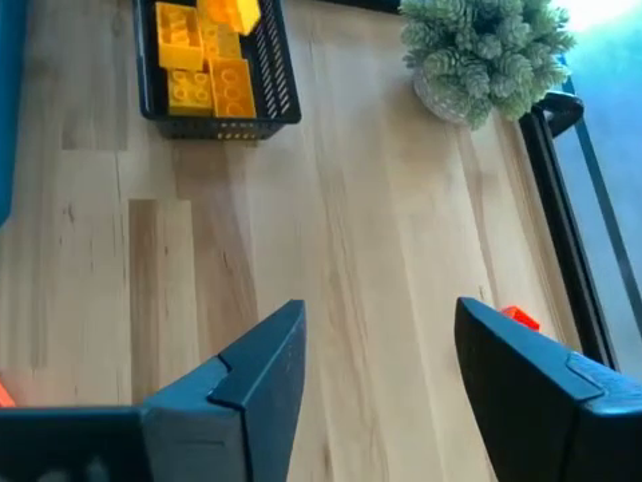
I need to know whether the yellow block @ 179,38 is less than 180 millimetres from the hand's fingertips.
no
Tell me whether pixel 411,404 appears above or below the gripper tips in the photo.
below
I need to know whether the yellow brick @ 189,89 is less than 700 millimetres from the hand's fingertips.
yes
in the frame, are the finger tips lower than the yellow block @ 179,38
yes
